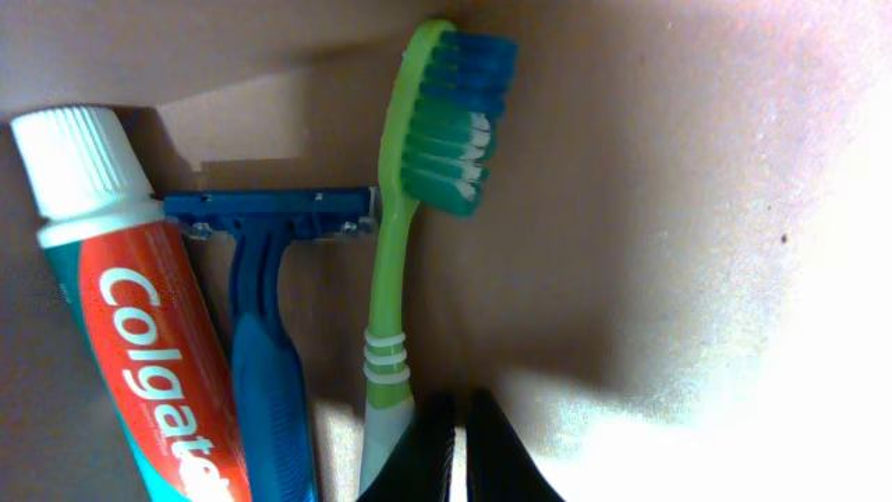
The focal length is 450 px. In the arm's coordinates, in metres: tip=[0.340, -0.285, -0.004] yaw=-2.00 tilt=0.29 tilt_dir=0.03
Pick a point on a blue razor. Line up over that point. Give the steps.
Blue razor: at (271, 218)
Going straight down, the gripper lands at: (446, 405)
Error right in the picture ≈ -0.031 m
Error up in the picture ≈ 0.042 m
Picture right, in the arm's axes = (cos(yaw), sin(yaw)) = (cos(-2.00), sin(-2.00)) = (-0.416, -0.909)
Picture up, in the arm's axes = (-sin(yaw), cos(yaw)) = (0.909, -0.416)
Move = error right * picture right + error up * picture up = -0.031 * (-0.416, -0.909) + 0.042 * (0.909, -0.416) = (0.051, 0.011) m
Goal = tip + move = (0.340, -0.285) + (0.051, 0.011) = (0.391, -0.274) m
Distance to move = sqrt(0.051^2 + 0.011^2) = 0.052 m
Lined up before moving (within 0.02 m)? 0.052 >= 0.02, so no
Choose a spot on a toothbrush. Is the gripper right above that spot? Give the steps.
Toothbrush: at (456, 70)
Going straight down, the gripper lands at: (446, 405)
Error right in the picture ≈ 0.003 m
Error up in the picture ≈ 0.066 m
Picture right, in the arm's axes = (cos(yaw), sin(yaw)) = (cos(-2.00), sin(-2.00)) = (-0.416, -0.909)
Picture up, in the arm's axes = (-sin(yaw), cos(yaw)) = (0.909, -0.416)
Move = error right * picture right + error up * picture up = 0.003 * (-0.416, -0.909) + 0.066 * (0.909, -0.416) = (0.059, -0.030) m
Goal = tip + move = (0.340, -0.285) + (0.059, -0.030) = (0.399, -0.315) m
Distance to move = sqrt(0.059^2 + (-0.030)^2) = 0.066 m
Lined up (within 0.02 m)? 0.066 >= 0.02, so no
